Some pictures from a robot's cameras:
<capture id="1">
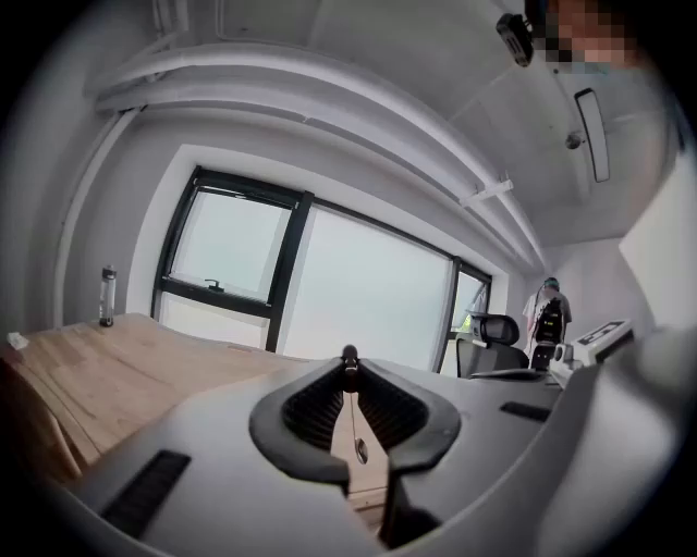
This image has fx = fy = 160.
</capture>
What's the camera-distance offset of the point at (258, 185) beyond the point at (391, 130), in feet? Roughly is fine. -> Roughly 1 ft farther from the camera.
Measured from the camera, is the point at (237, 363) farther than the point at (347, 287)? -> no
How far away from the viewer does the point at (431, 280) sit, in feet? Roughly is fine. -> It's about 5 ft away.
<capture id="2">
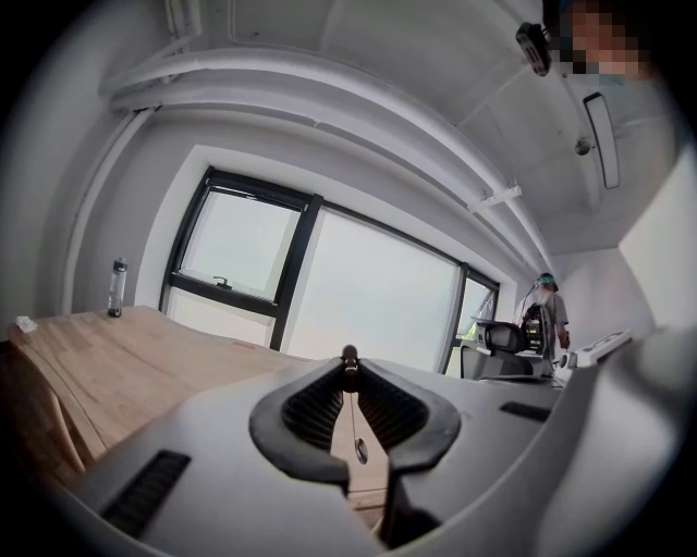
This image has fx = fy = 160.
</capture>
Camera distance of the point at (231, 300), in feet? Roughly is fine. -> Roughly 3 ft.
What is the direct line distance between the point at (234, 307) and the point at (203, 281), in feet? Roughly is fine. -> About 1 ft, straight-line.
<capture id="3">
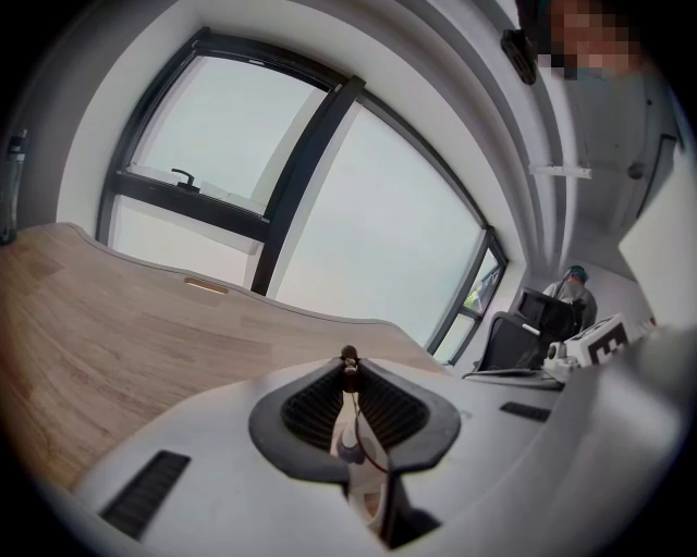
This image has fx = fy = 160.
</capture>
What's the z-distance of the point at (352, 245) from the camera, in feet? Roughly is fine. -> Somewhere near 3 ft.
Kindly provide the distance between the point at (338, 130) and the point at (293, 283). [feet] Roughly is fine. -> Estimated: 3 ft.
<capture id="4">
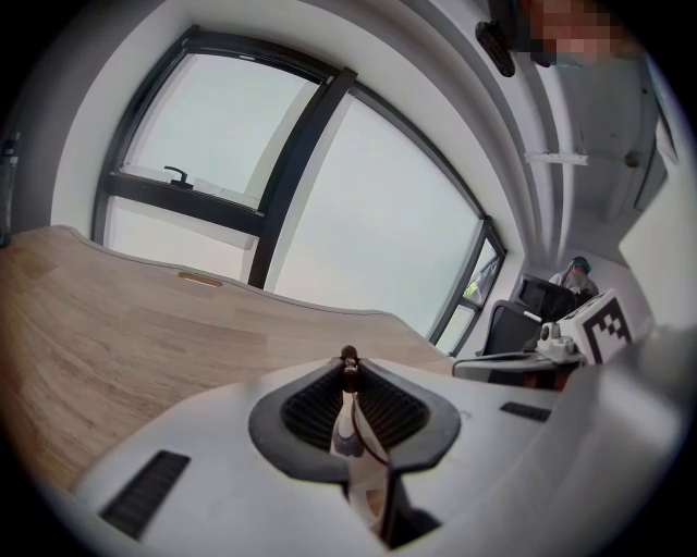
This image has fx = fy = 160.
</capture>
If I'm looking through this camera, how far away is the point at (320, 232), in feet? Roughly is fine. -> About 3 ft.
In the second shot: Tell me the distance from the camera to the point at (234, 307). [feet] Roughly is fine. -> Estimated at 3 ft.
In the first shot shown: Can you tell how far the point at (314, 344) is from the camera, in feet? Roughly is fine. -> That's 4 ft.
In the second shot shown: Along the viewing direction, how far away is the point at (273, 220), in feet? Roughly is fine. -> 4 ft or so.
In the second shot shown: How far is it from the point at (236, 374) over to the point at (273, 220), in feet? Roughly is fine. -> They're about 3 ft apart.
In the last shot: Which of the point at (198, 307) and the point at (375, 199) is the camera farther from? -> It's the point at (375, 199).
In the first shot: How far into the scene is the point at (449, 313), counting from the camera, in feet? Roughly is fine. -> I'd say 5 ft.
